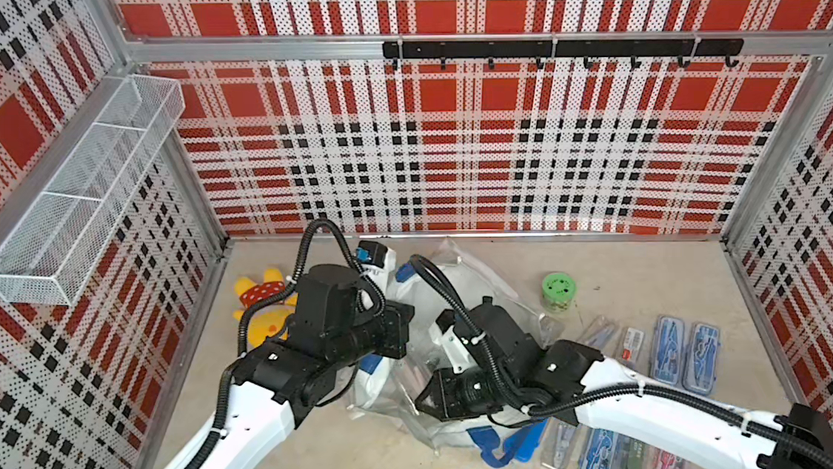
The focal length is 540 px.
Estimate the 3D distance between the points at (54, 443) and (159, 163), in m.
0.542
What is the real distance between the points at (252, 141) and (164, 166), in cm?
17.5
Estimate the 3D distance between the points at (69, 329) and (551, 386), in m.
0.703
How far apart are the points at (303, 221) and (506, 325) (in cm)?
78.6
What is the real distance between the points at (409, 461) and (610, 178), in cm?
72.4
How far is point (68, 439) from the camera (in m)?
0.794
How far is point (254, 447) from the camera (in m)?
0.496
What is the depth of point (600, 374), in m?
0.564
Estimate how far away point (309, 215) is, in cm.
124.2
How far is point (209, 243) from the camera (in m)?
1.236
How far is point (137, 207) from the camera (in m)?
0.973
